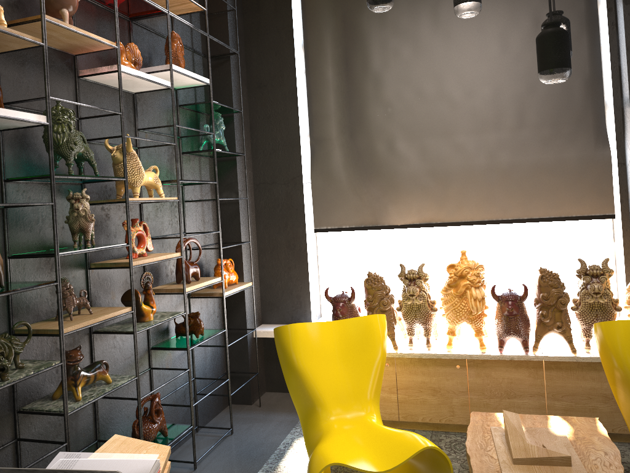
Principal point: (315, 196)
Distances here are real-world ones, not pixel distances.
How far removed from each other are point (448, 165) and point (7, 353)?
3.07m

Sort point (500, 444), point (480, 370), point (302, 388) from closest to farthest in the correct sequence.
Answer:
point (500, 444)
point (302, 388)
point (480, 370)

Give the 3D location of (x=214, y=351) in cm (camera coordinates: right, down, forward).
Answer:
(-76, 117, 410)

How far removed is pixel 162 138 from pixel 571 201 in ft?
9.37

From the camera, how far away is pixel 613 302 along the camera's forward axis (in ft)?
10.6

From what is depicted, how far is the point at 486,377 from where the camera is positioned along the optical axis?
3.42 meters

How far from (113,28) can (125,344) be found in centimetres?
184

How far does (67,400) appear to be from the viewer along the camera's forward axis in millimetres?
2298

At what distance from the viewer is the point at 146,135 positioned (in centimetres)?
343

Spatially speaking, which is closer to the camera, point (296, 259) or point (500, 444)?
point (500, 444)

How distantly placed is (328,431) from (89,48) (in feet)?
7.50

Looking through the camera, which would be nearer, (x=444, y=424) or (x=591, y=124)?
(x=444, y=424)

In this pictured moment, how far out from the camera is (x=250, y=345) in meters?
4.29

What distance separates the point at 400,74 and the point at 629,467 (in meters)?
2.89

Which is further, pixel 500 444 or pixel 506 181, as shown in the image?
pixel 506 181

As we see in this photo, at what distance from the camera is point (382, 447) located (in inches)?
101

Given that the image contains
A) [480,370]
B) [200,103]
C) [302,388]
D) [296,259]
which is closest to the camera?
[302,388]

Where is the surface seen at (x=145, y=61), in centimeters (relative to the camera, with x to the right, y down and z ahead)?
(-108, -87, 348)

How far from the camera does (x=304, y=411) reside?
2.93 meters

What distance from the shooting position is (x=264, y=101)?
451 centimetres

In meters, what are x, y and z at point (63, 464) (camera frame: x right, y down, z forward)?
(-0.92, 0.98, 2.00)

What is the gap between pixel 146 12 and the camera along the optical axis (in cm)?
327

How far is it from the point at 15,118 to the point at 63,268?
0.87 m
